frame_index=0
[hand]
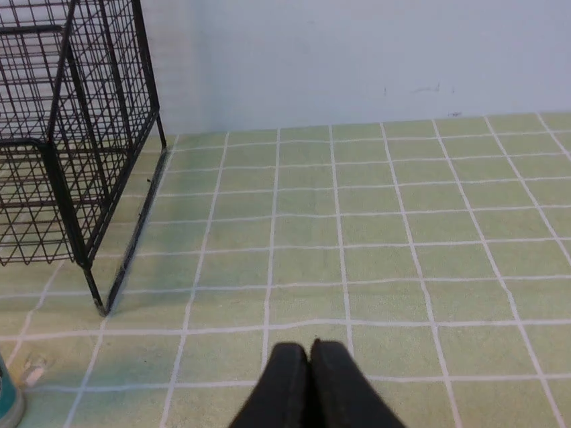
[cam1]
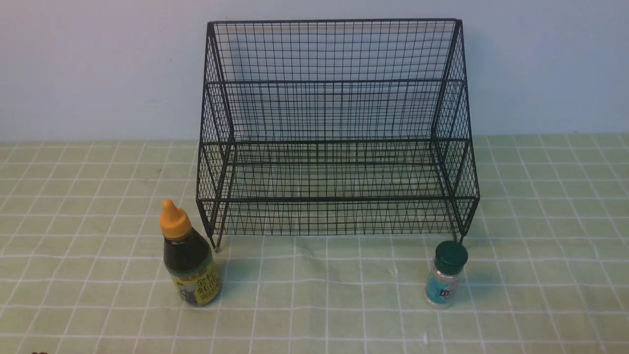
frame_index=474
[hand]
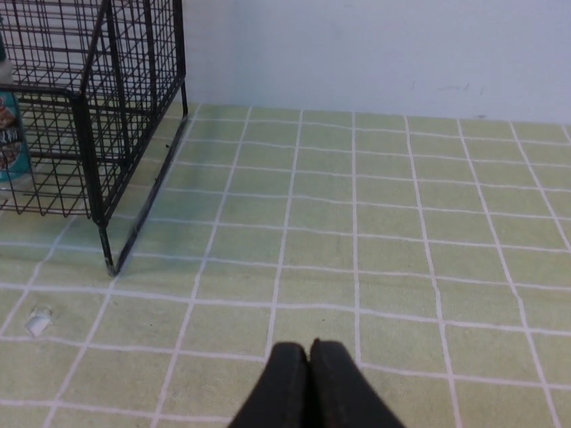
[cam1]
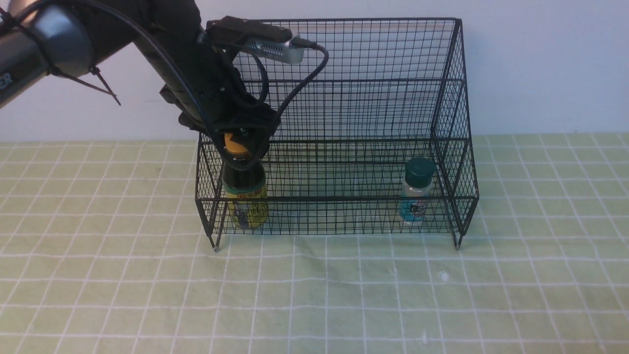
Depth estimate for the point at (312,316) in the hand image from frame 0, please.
36.3 centimeters.

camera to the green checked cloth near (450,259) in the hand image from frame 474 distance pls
40.0 centimeters.

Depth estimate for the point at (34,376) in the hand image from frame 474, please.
31.2 centimeters.

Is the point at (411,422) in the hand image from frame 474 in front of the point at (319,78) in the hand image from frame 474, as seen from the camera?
Yes.

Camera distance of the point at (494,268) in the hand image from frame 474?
39.5 centimeters.

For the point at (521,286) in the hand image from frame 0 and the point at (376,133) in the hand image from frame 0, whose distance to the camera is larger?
The point at (376,133) in the hand image from frame 0.

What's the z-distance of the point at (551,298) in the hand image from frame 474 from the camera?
37.2 centimeters.

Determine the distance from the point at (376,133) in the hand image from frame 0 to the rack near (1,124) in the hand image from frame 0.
34.9 centimeters.

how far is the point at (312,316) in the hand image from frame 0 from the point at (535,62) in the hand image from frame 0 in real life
34.1 centimeters.

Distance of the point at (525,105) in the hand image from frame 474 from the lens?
56.6 centimeters.

